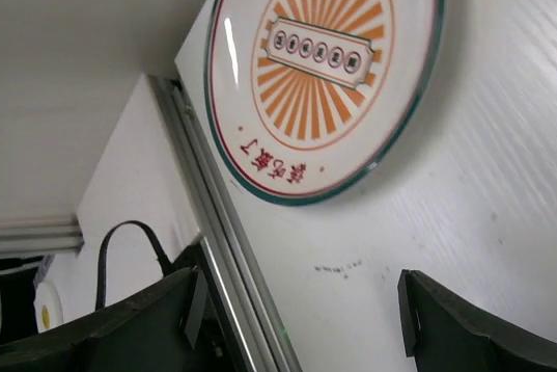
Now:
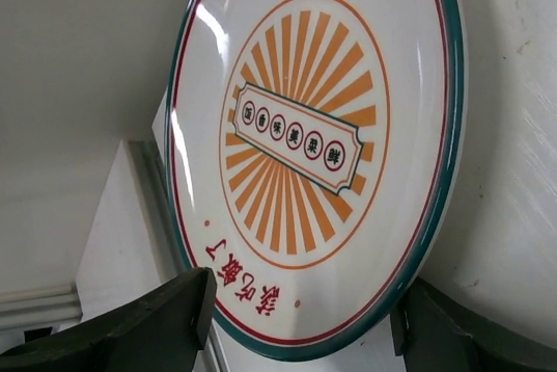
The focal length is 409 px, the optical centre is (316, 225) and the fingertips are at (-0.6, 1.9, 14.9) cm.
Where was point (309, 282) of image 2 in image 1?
[331, 153]
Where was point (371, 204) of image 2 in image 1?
[380, 91]
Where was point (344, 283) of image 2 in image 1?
[355, 147]
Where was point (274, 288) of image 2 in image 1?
[301, 165]
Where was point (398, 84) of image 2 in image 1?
[401, 8]
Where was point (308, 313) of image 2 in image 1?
[330, 173]
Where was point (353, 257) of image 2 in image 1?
[365, 129]
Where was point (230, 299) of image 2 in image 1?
[265, 179]
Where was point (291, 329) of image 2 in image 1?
[317, 186]
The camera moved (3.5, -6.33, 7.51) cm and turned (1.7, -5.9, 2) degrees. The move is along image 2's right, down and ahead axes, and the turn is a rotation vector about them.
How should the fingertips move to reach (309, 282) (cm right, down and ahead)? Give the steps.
Match in image 1: (331, 153)
Lens distortion: small
With the camera's turn undone = (331, 153) rotated by (-1.7, 5.9, -2) degrees = (371, 164)
Disparity in y = 164 - 282 = -118 px
Pixels from centre = 164 - 225 = -61 px
Depth = (focal length × move down - pixels from centre × move ahead) / disparity = (409 × (-6.33) - (-61) × 7.51) / (-118) = (-2588.97 - (-458.11)) / (-118) = -2130.86 / (-118) = 18.1 cm
Right of the camera = (x - centre x) × depth / focal length = (309 - 316) × 18.1 / 409 = -0.3 cm
Down from the camera = (y - centre y) × depth / focal length = (282 - 225) × 18.1 / 409 = 2.5 cm
From the fingertips = (right, down, depth) - fingertips = (-0.3, 2.5, 18.1) - (-0.6, 1.9, 14.9) = (0.3, 0.6, 3.2) cm
Between the fingers? no
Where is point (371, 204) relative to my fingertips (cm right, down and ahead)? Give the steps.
Match in image 1: (380, 91)
Lens distortion: small
With the camera's turn undone = (380, 91) rotated by (-1.7, 5.9, -2) degrees = (419, 99)
Disparity in y = 99 - 204 = -105 px
Pixels from centre = 99 - 225 = -126 px
Depth = (focal length × move down - pixels from centre × move ahead) / disparity = (409 × (-6.33) - (-126) × 7.51) / (-105) = (-2588.97 - (-946.26)) / (-105) = -1642.71 / (-105) = 15.6 cm
Right of the camera = (x - centre x) × depth / focal length = (371 - 316) × 15.6 / 409 = 2.1 cm
Down from the camera = (y - centre y) × depth / focal length = (204 - 225) × 15.6 / 409 = -0.8 cm
From the fingertips = (right, down, depth) - fingertips = (2.1, -0.8, 15.6) - (-0.6, 1.9, 14.9) = (2.7, -2.7, 0.7) cm
Between the fingers? no
